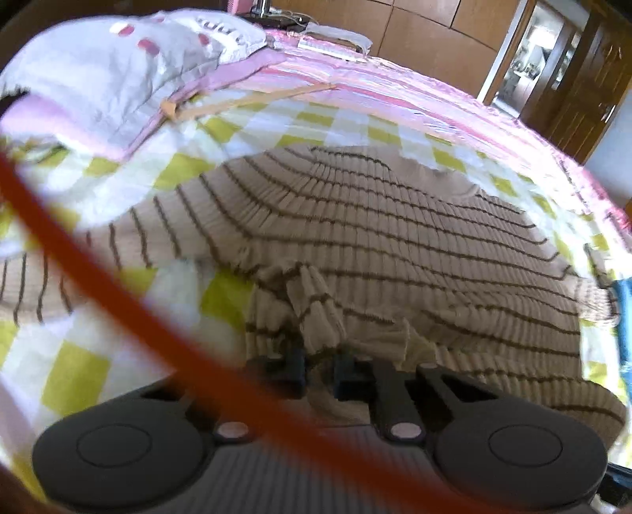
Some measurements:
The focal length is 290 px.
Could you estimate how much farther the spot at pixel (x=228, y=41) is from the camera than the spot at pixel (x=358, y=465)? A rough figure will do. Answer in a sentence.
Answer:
Subtracting the depth of the spot at pixel (x=358, y=465) from that of the spot at pixel (x=228, y=41) gives 0.41 m.
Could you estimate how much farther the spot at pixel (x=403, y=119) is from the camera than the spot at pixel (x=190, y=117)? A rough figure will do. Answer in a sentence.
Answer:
Subtracting the depth of the spot at pixel (x=190, y=117) from that of the spot at pixel (x=403, y=119) gives 0.17 m.
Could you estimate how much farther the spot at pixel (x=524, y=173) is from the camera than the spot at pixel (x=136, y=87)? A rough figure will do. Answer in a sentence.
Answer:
Subtracting the depth of the spot at pixel (x=136, y=87) from that of the spot at pixel (x=524, y=173) gives 0.25 m.
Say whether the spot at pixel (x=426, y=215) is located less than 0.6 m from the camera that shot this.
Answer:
yep
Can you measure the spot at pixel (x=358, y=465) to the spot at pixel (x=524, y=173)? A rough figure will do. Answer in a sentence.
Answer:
The real-world distance between the spot at pixel (x=358, y=465) and the spot at pixel (x=524, y=173) is approximately 0.71 m.
